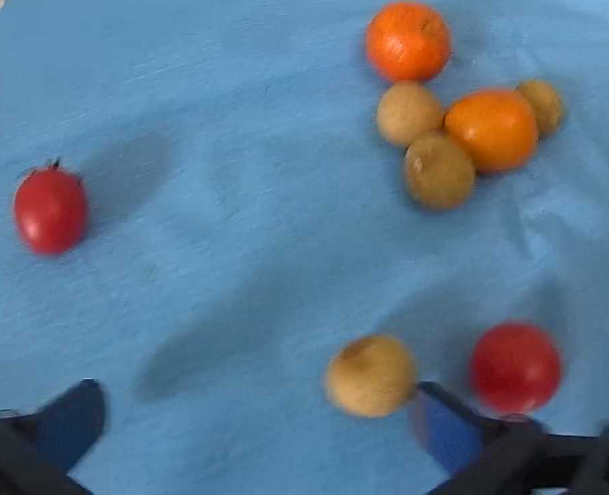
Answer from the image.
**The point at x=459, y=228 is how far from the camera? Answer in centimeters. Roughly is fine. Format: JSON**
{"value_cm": 18}

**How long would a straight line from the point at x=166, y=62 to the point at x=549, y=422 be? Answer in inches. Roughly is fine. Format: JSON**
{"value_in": 8}

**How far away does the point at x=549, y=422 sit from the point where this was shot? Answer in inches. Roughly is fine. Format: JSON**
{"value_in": 6}

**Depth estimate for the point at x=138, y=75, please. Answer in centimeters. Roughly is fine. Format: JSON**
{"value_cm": 21}

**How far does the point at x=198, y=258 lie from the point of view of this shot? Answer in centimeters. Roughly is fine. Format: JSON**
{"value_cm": 17}

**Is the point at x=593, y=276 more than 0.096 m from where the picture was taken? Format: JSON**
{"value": true}

